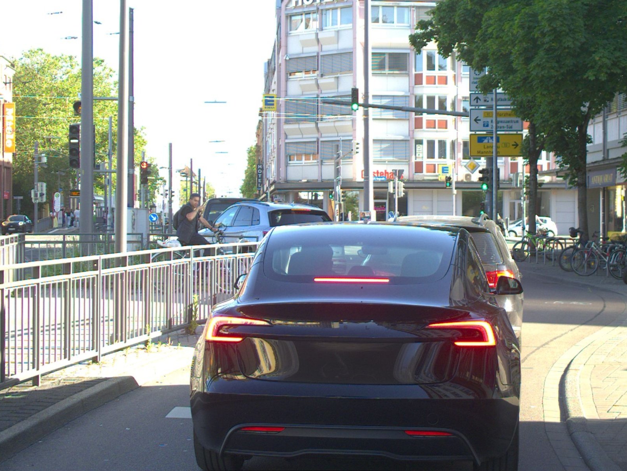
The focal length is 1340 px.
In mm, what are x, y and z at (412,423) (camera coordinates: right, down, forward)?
(498, 942, 6785)

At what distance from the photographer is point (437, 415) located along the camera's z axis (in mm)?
6775

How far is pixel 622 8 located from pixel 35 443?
22693 millimetres

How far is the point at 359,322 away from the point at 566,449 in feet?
8.62

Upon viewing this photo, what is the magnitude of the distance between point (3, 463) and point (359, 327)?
2.40 metres

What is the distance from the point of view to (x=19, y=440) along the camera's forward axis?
826cm

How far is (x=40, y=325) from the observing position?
33.6ft

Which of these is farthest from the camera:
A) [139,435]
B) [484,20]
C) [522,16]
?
[484,20]

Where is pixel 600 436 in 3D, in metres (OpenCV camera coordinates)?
(1.97, 1.36, 9.22)

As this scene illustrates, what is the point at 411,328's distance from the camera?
6853 mm

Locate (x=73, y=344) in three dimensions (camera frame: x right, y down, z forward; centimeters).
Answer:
(-195, 88, 1092)

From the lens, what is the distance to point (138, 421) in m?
9.65

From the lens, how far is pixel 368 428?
6.78 meters

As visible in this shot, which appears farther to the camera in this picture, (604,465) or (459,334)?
(604,465)

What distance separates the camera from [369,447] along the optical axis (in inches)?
268

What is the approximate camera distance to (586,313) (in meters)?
19.6

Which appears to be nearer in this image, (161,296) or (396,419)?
(396,419)

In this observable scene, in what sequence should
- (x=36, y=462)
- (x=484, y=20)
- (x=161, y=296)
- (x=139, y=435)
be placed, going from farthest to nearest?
(x=484, y=20) > (x=161, y=296) > (x=139, y=435) > (x=36, y=462)

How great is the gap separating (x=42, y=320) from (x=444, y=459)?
445cm

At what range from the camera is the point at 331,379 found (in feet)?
22.6

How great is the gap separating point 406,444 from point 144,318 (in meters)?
6.25

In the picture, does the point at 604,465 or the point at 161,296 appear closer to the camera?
the point at 604,465

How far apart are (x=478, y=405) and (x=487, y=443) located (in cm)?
22
